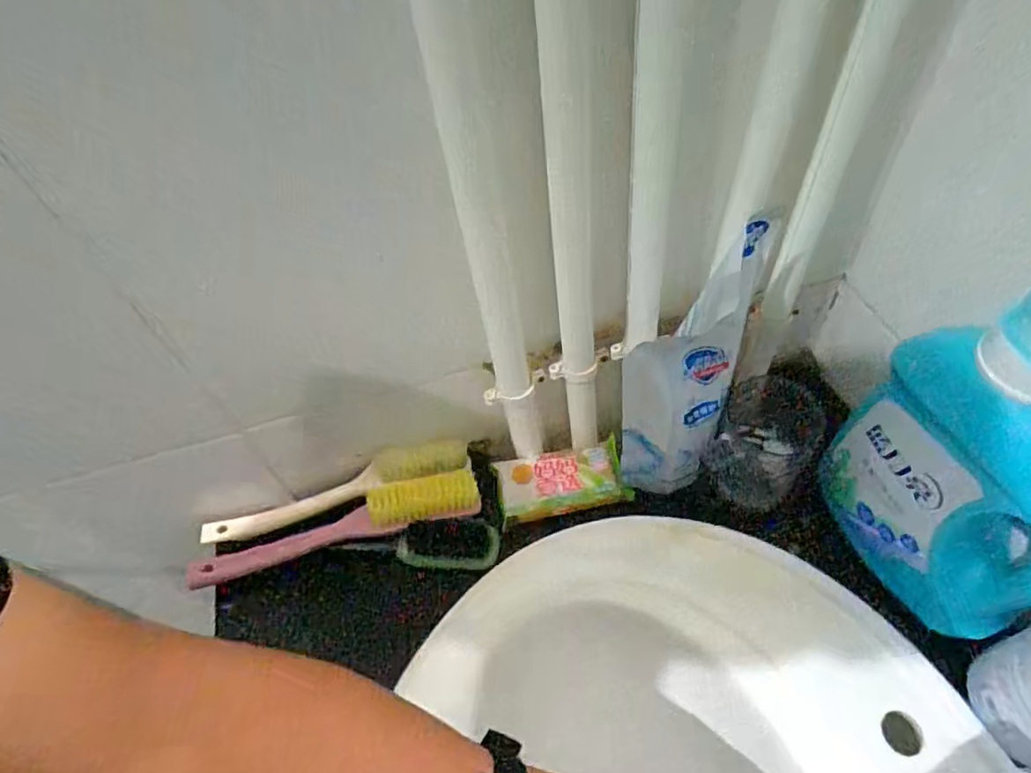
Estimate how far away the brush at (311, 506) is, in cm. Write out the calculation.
Edge pixels: (200, 533), (467, 444)
Physical span across the view ≈ 24.2 cm
Span in pixels = sqrt((467 - 200)^2 + (533 - 444)^2) = 281 px
Focal length ≈ 590 px
Depth = focal length * physical span / span in pixels = 590 * 24.2 / 281 = 50.8 cm
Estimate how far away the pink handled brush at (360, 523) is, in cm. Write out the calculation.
Edge pixels: (190, 565), (477, 486)
Physical span across the view ≈ 25.2 cm
Span in pixels = sqrt((477 - 190)^2 + (565 - 486)^2) = 298 px
Depth = focal length * physical span / span in pixels = 590 * 25.2 / 298 = 49.9 cm
